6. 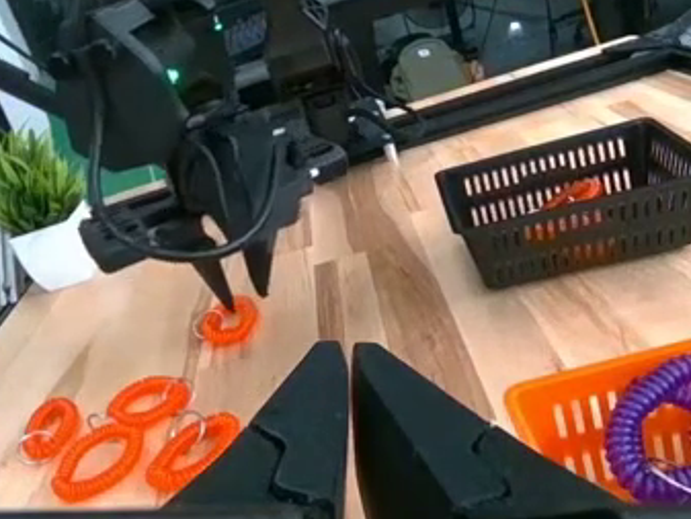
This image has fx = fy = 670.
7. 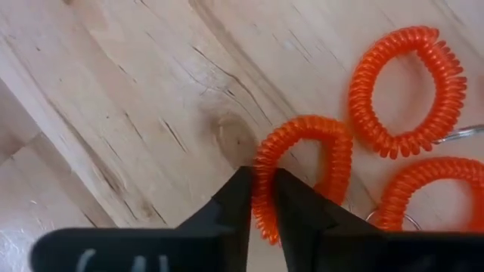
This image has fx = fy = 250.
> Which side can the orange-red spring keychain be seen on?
right
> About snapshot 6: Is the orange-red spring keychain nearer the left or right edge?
left
